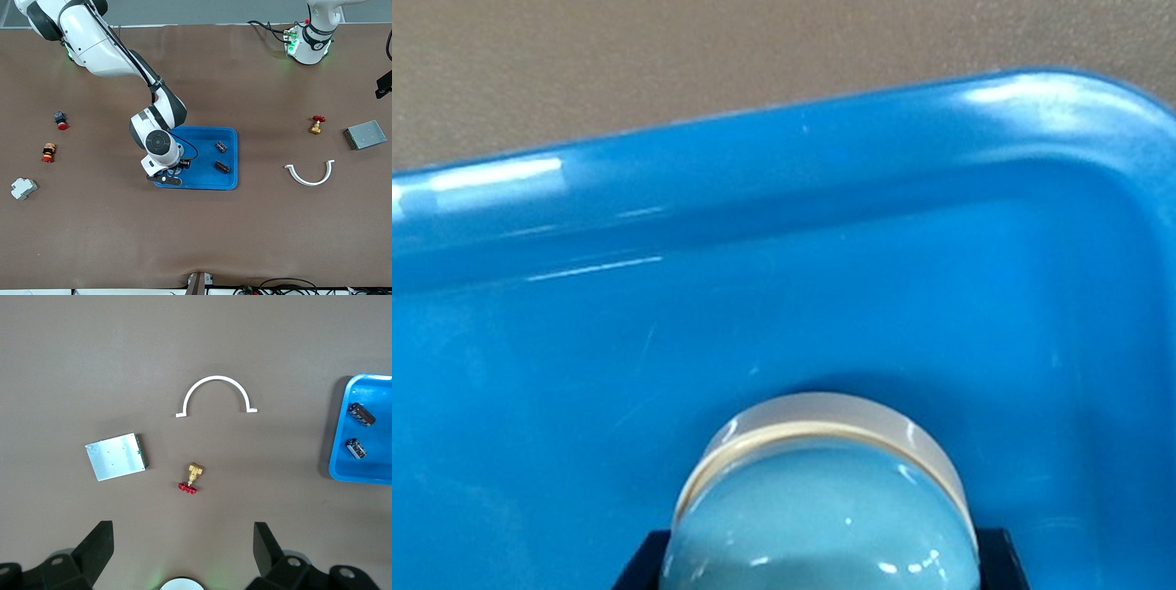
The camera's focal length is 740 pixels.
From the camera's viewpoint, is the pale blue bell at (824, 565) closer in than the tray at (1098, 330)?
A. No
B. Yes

B.

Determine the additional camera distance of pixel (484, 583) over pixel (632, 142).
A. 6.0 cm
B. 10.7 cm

A.

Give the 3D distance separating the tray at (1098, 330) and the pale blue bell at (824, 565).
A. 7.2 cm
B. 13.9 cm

A.

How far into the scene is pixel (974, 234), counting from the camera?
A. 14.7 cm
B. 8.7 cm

A.

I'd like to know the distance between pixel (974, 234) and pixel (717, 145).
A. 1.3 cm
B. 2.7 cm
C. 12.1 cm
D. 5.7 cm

D.

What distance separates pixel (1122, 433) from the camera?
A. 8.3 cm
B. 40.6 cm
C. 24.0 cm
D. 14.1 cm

D.

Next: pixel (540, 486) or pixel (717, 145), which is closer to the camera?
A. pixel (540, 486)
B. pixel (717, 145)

B.

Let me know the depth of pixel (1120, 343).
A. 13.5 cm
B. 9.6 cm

A.

